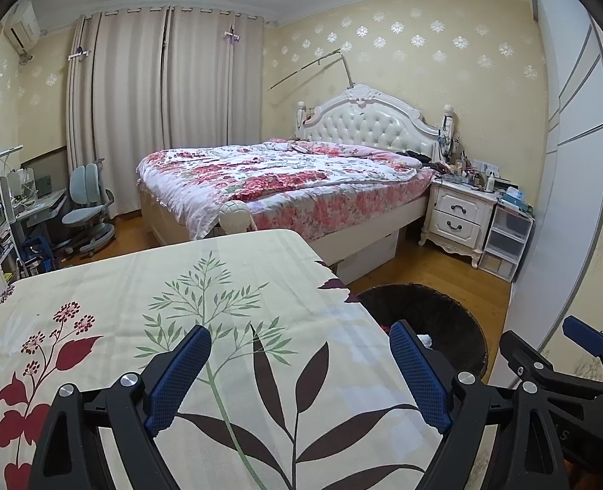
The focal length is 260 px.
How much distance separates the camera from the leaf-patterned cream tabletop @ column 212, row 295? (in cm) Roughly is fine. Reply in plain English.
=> The distance between the lens and the leaf-patterned cream tabletop @ column 212, row 295 is 34 cm.
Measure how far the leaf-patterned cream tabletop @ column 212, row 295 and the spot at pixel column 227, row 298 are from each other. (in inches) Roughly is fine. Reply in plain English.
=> The Euclidean distance from the leaf-patterned cream tabletop @ column 212, row 295 to the spot at pixel column 227, row 298 measures 1 in.
